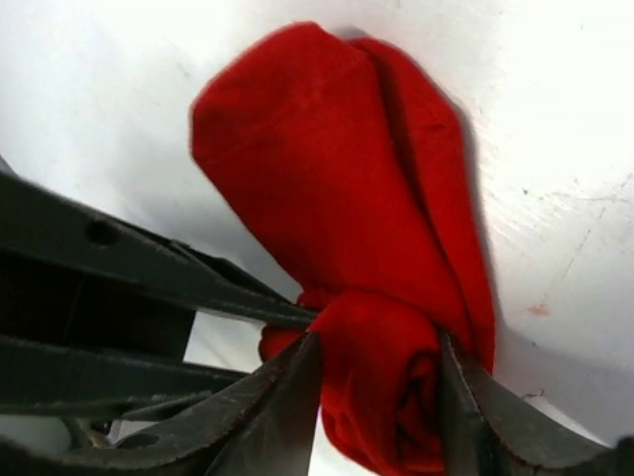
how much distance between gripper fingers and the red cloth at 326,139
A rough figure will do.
2 in
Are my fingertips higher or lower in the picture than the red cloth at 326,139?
lower
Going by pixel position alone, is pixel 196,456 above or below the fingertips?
below
